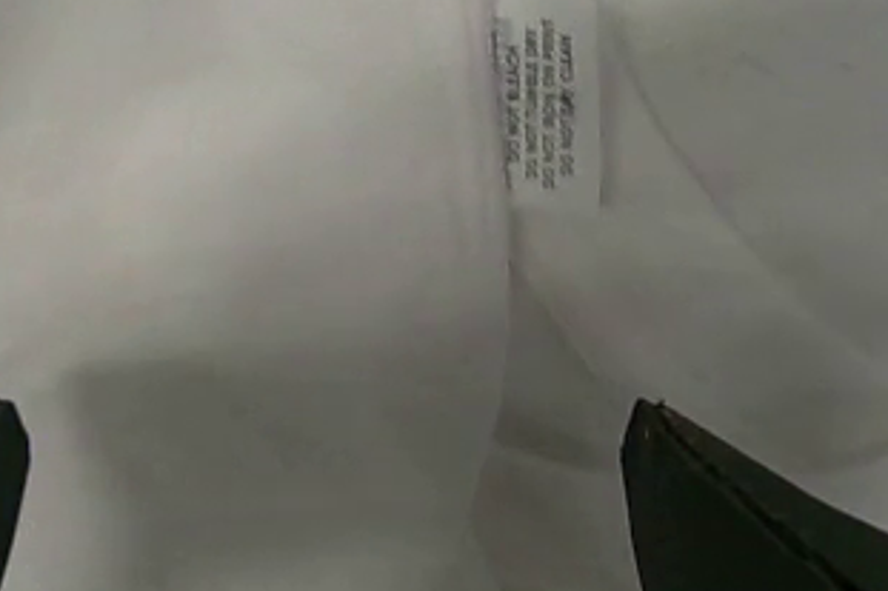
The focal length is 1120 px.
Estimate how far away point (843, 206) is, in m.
0.160
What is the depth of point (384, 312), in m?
0.166
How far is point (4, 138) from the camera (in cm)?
16.3
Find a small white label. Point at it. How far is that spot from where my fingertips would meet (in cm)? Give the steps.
Where the fingertips would meet: pixel (321, 433), depth ≈ 14.9 cm
Small white label: pixel (543, 41), depth ≈ 15.6 cm
Ahead = object depth - fingertip depth = 15.6 - 14.9 = 0.7 cm
Right of the fingertips ≈ 3.1 cm
Down from the fingertips ≈ -5.4 cm
Straight-line distance = √(ahead² + right² + down²) = √(0.7² + 3.1² + (-5.4)²) = 6.3 cm
